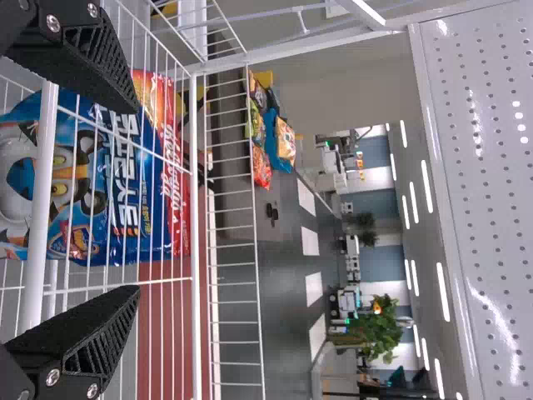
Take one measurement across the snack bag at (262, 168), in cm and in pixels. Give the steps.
True span: about 16.1 cm
Edges: (261, 149), (263, 187)
Apparent span = sqrt((263 - 261)^2 + (187 - 149)^2) = 38 px
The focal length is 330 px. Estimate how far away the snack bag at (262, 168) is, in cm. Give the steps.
Depth = focal length * true span / apparent span = 330 * 16.1 / 38 = 139.8 cm
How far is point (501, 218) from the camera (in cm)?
38.2
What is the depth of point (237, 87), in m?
1.311
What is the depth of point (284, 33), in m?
1.631
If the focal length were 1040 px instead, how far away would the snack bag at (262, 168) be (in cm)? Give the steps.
Depth = focal length * true span / apparent span = 1040 * 16.1 / 38 = 440.6 cm
